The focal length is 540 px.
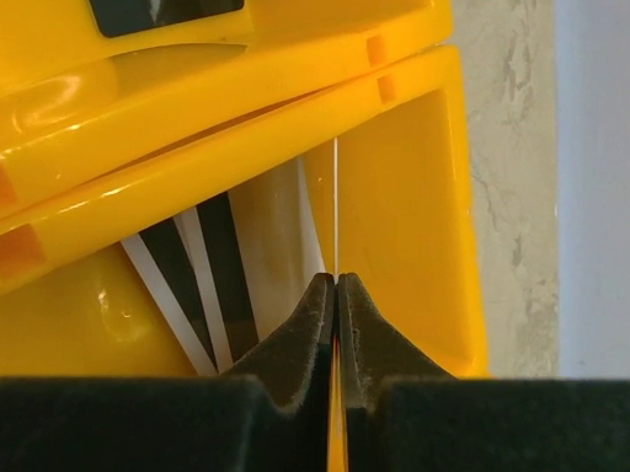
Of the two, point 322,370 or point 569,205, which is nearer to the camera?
point 322,370

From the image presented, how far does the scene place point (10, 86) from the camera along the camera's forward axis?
143 millimetres

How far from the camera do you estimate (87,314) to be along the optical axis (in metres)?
0.166

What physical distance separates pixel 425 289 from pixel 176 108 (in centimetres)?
11.9

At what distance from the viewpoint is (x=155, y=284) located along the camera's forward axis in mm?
173

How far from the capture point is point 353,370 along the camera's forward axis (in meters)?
0.081

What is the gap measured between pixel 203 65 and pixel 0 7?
0.070m

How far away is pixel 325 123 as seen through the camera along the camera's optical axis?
0.120m

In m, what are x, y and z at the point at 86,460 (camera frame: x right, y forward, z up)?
(-0.013, 0.032, -0.013)

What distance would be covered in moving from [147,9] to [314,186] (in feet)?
0.271

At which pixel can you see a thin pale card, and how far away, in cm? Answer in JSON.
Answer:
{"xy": [336, 205], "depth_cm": 20.0}

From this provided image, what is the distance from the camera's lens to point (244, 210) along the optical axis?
193 mm

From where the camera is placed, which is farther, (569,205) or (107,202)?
(569,205)

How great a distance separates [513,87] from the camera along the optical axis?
1.102ft

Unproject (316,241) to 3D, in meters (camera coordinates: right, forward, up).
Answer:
(0.001, 0.219, -0.002)

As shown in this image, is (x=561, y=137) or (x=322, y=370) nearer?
(x=322, y=370)

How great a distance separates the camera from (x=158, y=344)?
0.185 meters

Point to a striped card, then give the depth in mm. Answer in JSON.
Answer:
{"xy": [203, 280], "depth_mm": 185}

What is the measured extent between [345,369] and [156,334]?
11.6cm
